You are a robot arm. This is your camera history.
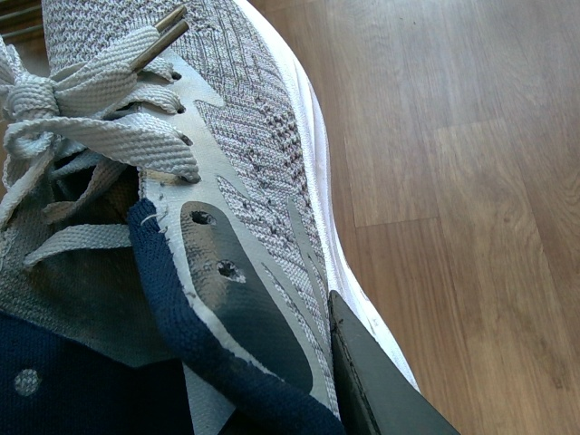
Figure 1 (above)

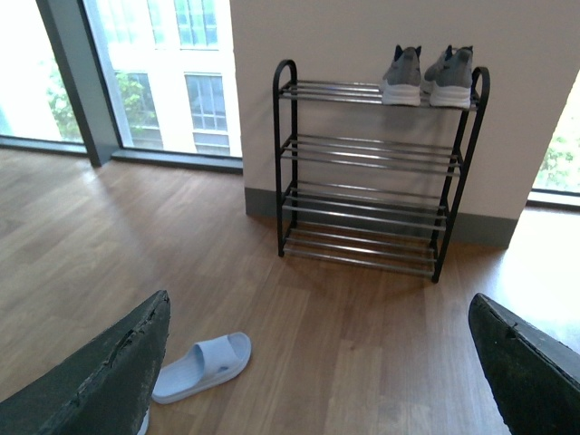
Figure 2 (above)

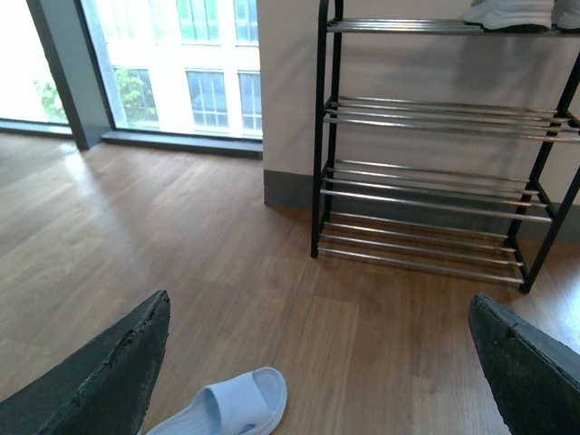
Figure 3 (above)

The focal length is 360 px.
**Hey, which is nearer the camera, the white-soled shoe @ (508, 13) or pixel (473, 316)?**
pixel (473, 316)

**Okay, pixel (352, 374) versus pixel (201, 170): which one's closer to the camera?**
pixel (352, 374)

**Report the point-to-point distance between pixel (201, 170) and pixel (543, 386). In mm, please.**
about 1339 mm

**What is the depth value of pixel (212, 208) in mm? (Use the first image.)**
about 72 mm

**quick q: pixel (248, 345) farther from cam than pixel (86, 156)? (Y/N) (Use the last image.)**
N

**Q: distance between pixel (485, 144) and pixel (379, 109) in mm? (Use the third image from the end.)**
about 161 mm

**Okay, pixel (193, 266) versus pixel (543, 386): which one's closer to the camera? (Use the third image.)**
pixel (543, 386)

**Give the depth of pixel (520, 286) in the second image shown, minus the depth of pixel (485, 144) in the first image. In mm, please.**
514 mm

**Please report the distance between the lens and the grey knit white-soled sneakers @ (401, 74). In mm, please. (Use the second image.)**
about 791 mm

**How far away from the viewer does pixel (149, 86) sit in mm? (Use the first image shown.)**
about 90 mm

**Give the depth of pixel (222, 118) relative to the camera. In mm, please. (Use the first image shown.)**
about 95 mm

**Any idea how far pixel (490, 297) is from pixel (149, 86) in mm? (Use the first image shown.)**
about 478 mm

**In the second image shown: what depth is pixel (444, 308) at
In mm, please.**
about 948 mm

